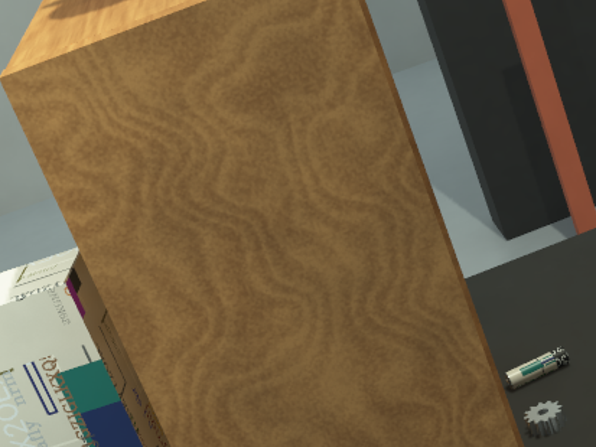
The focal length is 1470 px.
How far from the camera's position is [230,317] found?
771 mm

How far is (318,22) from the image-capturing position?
724 millimetres

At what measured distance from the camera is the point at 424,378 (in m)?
0.790

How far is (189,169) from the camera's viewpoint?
74.4 centimetres

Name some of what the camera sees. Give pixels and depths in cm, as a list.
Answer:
- battery [537,368]: 112.3 cm
- gear [546,418]: 104.4 cm

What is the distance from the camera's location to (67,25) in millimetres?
802
